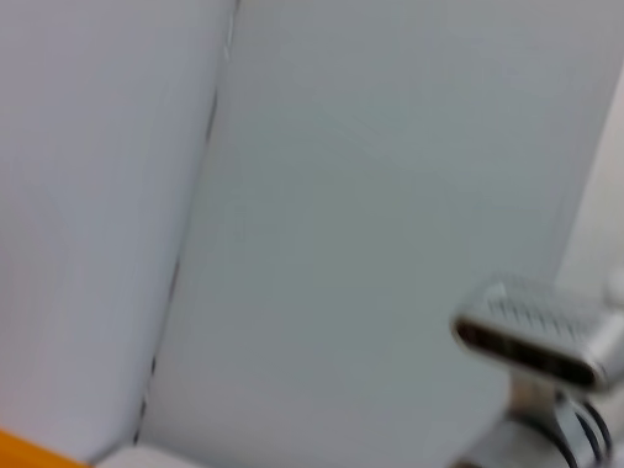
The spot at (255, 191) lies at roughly 82.5 cm from the camera.
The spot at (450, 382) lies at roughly 79.1 cm from the camera.
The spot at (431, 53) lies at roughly 74.8 cm from the camera.
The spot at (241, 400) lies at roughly 85.6 cm from the camera.
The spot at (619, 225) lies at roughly 238.9 cm from the camera.
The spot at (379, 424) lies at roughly 81.4 cm from the camera.
